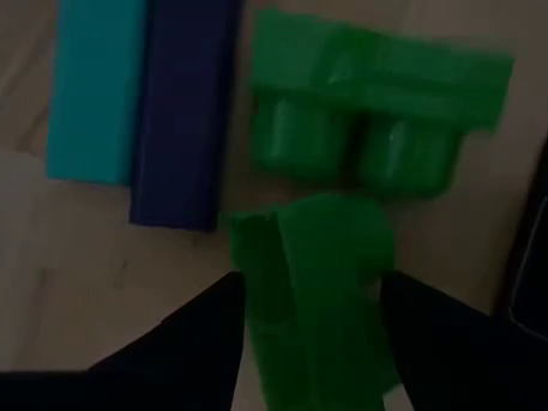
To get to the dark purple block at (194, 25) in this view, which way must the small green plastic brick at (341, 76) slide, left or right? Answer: left
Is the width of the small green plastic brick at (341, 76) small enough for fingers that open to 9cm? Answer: yes
